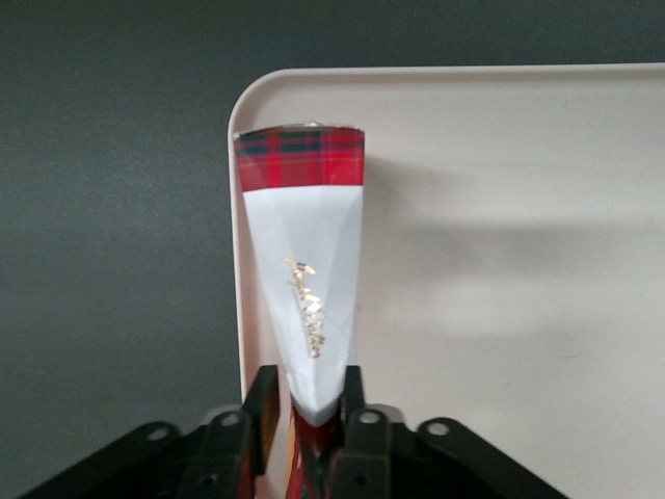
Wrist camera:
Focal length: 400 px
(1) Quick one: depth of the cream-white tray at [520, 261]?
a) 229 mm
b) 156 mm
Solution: a
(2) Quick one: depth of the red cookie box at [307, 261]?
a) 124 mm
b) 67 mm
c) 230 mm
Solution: a
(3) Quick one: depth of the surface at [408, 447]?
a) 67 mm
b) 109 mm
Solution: b
